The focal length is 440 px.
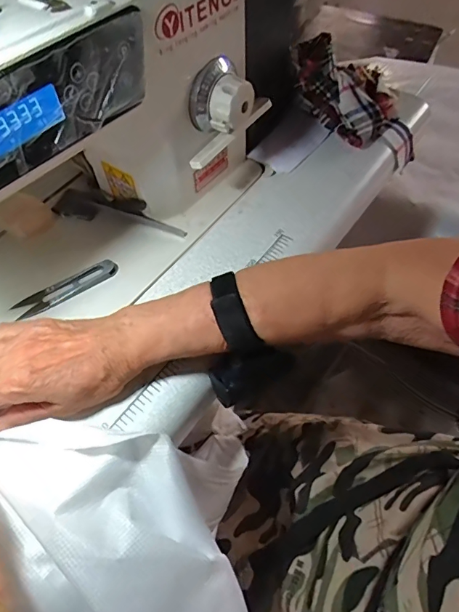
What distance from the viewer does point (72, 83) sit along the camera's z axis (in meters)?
0.287

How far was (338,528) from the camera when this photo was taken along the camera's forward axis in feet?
1.314

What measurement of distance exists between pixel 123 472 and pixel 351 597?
0.191 meters

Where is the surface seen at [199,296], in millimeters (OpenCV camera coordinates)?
(-23, -7, 339)

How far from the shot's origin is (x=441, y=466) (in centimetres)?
40.6

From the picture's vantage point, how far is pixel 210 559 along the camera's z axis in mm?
313

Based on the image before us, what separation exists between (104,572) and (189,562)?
5.7cm

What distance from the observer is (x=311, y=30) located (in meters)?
1.360

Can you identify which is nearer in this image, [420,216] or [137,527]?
[137,527]

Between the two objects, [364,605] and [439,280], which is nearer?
[439,280]

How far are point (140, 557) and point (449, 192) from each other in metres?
0.624

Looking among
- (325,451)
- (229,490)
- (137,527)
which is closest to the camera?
(137,527)

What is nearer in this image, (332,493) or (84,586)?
(84,586)

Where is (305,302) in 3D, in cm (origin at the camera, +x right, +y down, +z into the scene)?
(5.5, -0.2, 32.0)

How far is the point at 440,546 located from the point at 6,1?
431 millimetres

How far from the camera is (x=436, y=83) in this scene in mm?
741

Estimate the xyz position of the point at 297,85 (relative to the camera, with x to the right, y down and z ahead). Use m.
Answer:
(0.075, -0.243, 0.487)

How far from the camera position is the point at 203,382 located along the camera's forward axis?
371 millimetres

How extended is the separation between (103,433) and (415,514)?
0.848ft

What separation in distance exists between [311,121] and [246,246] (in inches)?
7.32

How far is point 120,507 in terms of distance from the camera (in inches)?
12.16

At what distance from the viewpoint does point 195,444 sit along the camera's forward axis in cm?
61.3

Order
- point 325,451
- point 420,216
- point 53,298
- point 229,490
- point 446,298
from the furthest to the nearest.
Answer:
point 420,216, point 325,451, point 53,298, point 229,490, point 446,298
